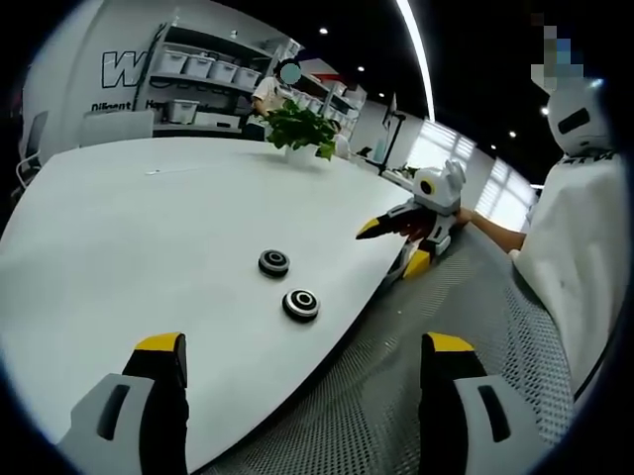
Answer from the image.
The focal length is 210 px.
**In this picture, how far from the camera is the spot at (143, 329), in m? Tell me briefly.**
The camera sees the spot at (143, 329) at a depth of 0.141 meters.

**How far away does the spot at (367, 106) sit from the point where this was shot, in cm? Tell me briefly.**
Measured from the camera, the spot at (367, 106) is 480.6 centimeters away.

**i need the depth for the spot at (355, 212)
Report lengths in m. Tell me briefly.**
From the lens, the spot at (355, 212) is about 0.645 meters away.

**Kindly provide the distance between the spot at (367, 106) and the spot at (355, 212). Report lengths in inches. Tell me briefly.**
distance from the spot at (367, 106) to the spot at (355, 212) is roughly 225.1 inches

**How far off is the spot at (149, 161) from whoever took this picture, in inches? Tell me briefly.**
The camera sees the spot at (149, 161) at a depth of 18.8 inches.

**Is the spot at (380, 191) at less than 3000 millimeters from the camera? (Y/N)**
Y

